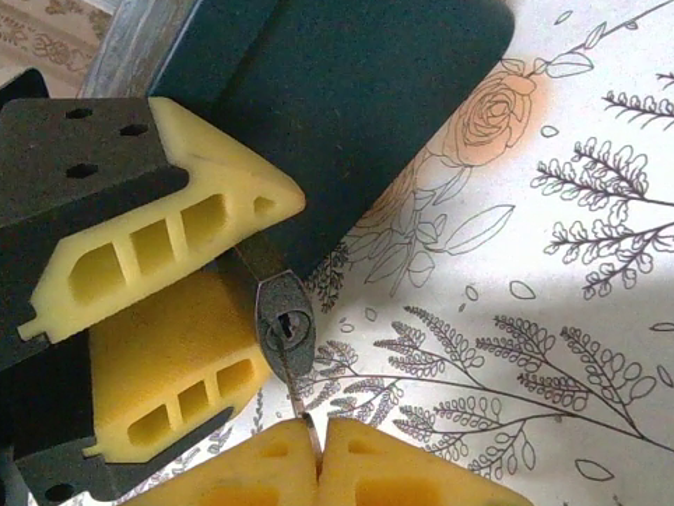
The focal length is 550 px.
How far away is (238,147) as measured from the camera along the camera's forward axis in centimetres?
12.0

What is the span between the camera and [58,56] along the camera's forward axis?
26.27 inches

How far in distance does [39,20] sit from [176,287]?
0.68 meters

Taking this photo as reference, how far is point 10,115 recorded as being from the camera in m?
0.12

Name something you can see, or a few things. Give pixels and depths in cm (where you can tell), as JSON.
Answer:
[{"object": "padlock", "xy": [281, 323], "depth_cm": 11.5}, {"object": "key", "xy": [292, 389]}]

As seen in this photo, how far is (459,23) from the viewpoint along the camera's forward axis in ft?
0.44

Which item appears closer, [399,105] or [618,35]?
[618,35]

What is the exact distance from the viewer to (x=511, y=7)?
5.75 inches

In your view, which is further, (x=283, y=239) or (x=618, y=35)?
(x=283, y=239)

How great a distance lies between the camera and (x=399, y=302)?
147mm

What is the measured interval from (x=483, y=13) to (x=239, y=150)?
0.231ft

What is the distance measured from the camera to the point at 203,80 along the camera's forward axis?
0.12 metres

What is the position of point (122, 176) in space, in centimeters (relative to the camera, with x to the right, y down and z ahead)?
(-3.8, -1.3, 9.4)

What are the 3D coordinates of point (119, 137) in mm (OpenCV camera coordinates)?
(-43, -23, 106)

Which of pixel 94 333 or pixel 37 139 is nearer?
pixel 37 139

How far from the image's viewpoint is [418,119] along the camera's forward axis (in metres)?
0.15

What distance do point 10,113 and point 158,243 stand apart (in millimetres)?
48

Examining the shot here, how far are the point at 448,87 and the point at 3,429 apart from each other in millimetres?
133
